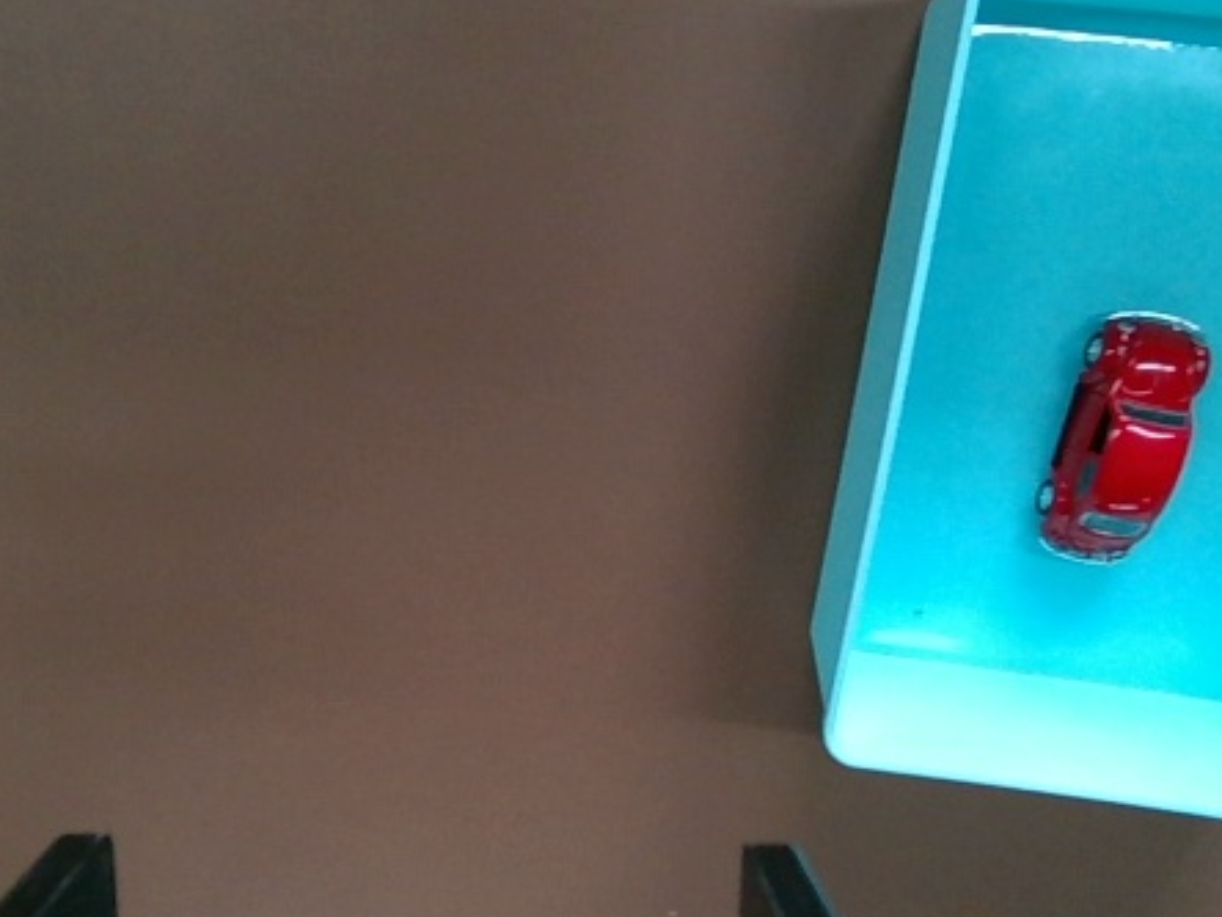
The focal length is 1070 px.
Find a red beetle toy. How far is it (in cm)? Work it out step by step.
Pixel: (1127, 428)
Endpoints: (1084, 559), (1163, 316)
Size in the image = √((1163 − 1084)² + (559 − 316)²) = 256 px
Real size ≈ 11.1 cm
Distance = focal length × real size ÷ size in the image = 1070 × 11.1 ÷ 256 = 46.4 cm
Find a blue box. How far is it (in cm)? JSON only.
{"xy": [1146, 114], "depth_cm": 44.7}
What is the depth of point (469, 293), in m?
0.496
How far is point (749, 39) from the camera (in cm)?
45.7
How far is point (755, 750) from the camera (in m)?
0.537
